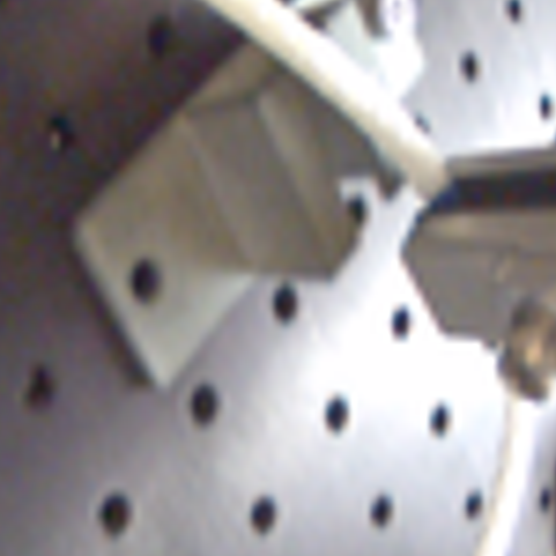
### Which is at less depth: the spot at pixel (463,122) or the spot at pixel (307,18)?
the spot at pixel (307,18)

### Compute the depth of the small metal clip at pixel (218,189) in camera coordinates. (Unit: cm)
14.8 cm

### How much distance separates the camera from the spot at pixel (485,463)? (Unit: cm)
20.6 cm

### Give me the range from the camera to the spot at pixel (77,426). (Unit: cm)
13.9 cm

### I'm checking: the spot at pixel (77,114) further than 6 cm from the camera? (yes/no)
yes

